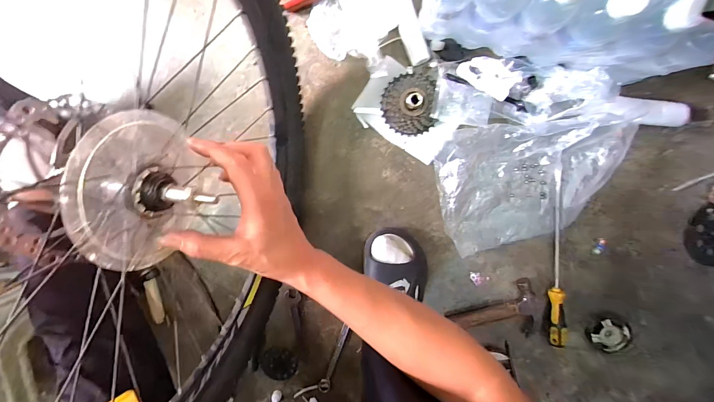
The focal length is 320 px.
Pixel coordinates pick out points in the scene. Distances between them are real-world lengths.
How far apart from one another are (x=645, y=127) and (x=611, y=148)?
0.112 m

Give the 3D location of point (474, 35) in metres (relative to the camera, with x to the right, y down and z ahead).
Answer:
(0.182, -0.257, 0.496)

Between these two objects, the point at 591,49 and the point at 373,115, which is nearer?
the point at 591,49

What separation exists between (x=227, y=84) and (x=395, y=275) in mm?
465

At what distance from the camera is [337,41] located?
1.847 feet

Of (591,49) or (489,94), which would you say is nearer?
(591,49)

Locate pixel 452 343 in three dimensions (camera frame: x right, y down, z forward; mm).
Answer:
(100, 149, 334)

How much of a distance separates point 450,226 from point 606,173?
10.01 inches

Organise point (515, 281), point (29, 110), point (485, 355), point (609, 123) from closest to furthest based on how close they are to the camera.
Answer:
point (29, 110), point (485, 355), point (609, 123), point (515, 281)

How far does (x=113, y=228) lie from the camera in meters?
0.255

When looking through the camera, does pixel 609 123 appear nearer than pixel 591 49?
No

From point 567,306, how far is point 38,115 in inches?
34.02

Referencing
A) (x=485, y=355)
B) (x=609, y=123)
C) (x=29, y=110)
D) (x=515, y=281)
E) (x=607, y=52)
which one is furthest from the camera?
(x=515, y=281)

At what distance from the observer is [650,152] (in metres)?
0.522

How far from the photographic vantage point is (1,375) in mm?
490

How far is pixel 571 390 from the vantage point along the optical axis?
679 mm

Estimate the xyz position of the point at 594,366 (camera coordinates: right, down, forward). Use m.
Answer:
(0.479, 0.333, 0.647)

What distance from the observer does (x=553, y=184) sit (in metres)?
0.562

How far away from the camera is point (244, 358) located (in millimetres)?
468

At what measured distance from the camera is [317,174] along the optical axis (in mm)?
603

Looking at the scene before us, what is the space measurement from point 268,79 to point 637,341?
2.806 feet

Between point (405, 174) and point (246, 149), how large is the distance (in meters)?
0.341

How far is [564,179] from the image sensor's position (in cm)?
55.2
